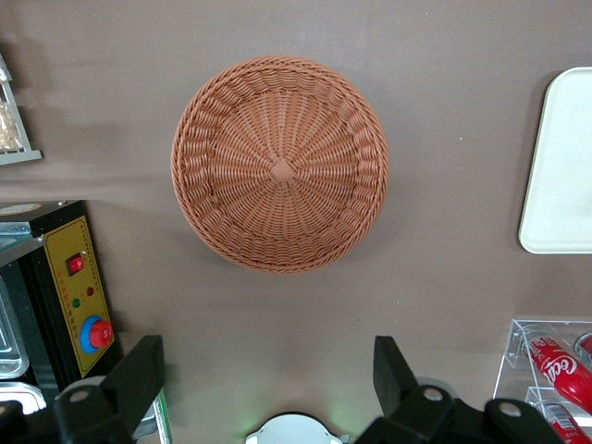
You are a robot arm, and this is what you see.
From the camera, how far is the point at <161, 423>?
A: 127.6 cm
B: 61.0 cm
B
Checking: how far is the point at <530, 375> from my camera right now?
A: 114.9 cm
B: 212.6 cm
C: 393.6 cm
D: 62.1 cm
D
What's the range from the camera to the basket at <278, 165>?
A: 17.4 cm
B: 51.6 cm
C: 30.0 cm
B
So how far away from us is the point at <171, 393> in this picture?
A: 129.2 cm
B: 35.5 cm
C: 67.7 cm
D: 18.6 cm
C
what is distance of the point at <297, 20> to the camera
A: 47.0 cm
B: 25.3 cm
A
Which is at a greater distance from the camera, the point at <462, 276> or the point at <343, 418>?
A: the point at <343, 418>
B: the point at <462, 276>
A
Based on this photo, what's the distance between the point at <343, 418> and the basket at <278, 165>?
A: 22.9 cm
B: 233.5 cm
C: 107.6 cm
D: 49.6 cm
D
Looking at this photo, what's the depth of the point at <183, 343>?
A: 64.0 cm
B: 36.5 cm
A
